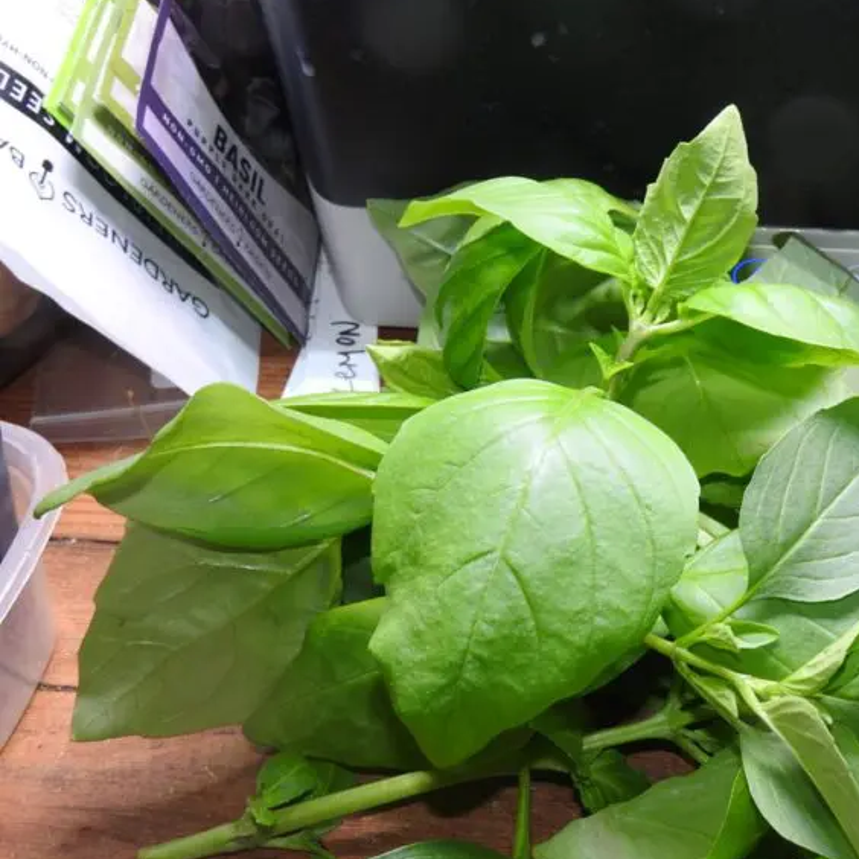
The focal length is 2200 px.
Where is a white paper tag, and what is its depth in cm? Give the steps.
Location: (332, 346)
Opposite edges: (326, 256), (335, 390)
Apparent span = sqrt((335 - 326)^2 + (390 - 256)^2) = 134 px
Actual span ≈ 4.4 cm
Depth = focal length * actual span / apparent span = 2200 * 4.4 / 134 = 72.2 cm
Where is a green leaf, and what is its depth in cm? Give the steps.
Location: (521, 555)
Opposite edges: (415, 734), (609, 402)
Apparent span = sqrt((609 - 415)^2 + (734 - 402)^2) = 385 px
Actual span ≈ 9.0 cm
Depth = focal length * actual span / apparent span = 2200 * 9.0 / 385 = 51.4 cm
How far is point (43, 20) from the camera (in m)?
0.644
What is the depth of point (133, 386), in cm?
71.6
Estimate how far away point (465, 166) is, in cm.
65.4
